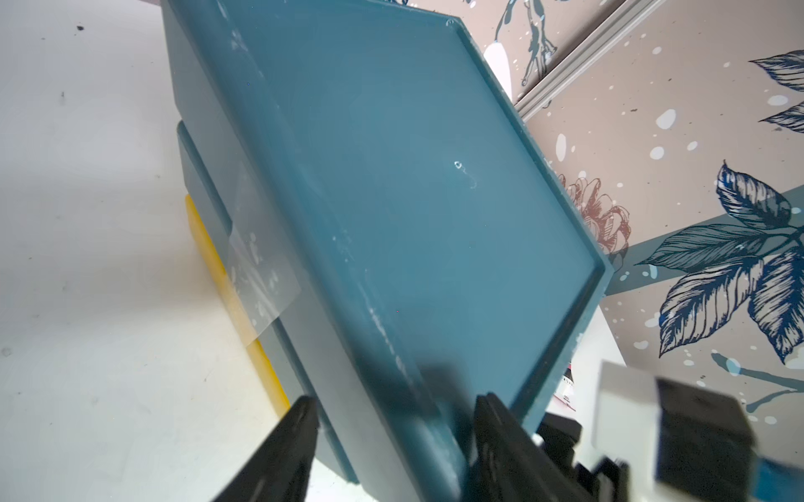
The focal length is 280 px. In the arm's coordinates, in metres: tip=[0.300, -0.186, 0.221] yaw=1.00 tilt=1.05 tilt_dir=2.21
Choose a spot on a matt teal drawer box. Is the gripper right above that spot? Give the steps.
Matt teal drawer box: pixel (413, 195)
Spot straight below the gripper: (398, 404)
Error right in the image ≈ 0.005 m
Error up in the image ≈ 0.079 m
Image right, in the arm's axes = (cos(yaw), sin(yaw)) = (cos(1.00), sin(1.00)) = (0.540, 0.841)
Image up, in the arm's axes = (-sin(yaw), cos(yaw)) = (-0.841, 0.540)
Move = error right × image right + error up × image up = 0.005 × (0.540, 0.841) + 0.079 × (-0.841, 0.540) = (-0.064, 0.047) m
Goal = tip + move = (0.300, -0.186) + (-0.064, 0.047) = (0.236, -0.139) m
Distance to move = √((-0.064)² + 0.047²) = 0.079 m
Lined up (within 0.02 m)? 0.079 ≥ 0.02, so no
